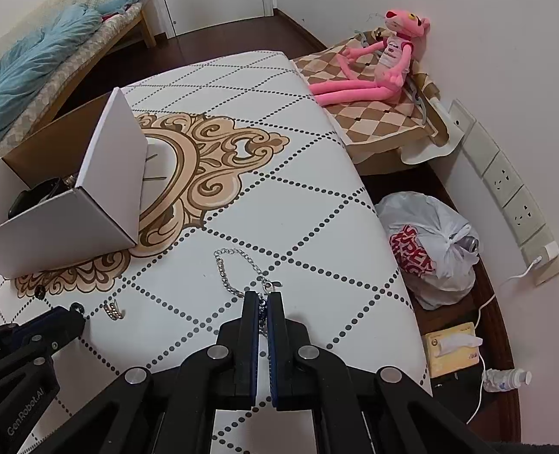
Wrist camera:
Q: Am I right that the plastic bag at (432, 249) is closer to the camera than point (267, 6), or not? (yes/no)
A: Yes.
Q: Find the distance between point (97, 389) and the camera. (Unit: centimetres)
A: 11.8 cm.
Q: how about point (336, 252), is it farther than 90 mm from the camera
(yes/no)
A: Yes.
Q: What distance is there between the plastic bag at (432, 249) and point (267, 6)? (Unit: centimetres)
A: 233.5 cm.
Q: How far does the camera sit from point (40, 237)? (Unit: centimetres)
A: 13.0 cm.
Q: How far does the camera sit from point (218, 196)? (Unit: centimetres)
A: 19.0 cm.
